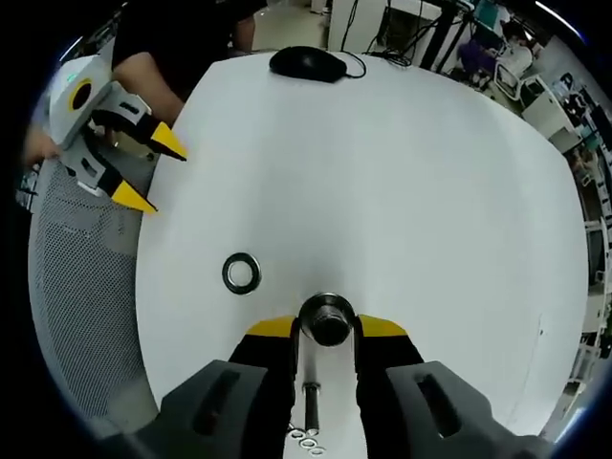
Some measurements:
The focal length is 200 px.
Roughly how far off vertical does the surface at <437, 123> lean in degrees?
90

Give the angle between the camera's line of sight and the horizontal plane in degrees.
76

